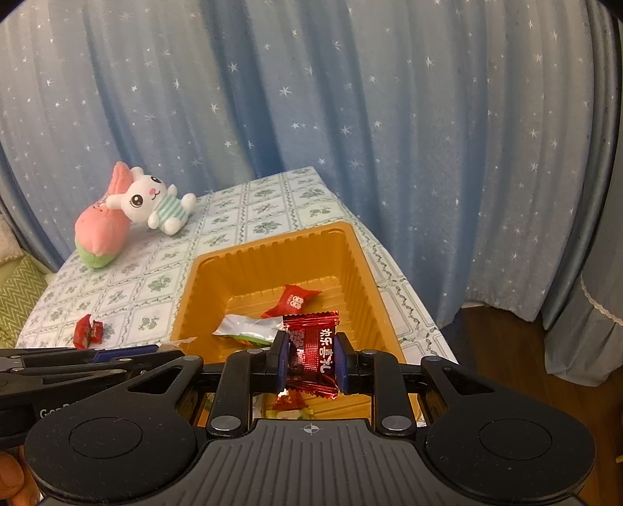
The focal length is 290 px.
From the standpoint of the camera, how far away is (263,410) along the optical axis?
24.3 centimetres

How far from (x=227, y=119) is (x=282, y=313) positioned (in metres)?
0.559

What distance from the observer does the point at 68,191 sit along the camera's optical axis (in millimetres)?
851

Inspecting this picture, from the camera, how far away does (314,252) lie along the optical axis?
0.380m

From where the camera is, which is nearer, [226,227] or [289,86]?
[226,227]

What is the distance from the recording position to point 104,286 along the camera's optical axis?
1.620ft

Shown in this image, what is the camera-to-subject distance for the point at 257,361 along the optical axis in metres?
0.094

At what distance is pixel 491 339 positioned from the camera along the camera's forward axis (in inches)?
41.39

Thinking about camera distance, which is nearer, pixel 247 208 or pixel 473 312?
pixel 247 208

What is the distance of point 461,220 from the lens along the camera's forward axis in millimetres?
811

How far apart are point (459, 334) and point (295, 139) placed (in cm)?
100.0

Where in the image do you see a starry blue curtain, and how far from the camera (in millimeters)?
(350, 116), 723 millimeters

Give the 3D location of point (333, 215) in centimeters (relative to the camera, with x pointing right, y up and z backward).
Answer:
(4.2, 9.7, -51.1)

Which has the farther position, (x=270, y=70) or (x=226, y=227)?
(x=270, y=70)

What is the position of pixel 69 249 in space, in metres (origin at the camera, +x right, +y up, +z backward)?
(-1.198, 0.102, -1.080)

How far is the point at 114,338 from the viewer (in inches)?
14.78

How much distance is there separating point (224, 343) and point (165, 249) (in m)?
0.324

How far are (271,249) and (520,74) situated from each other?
88.8 cm
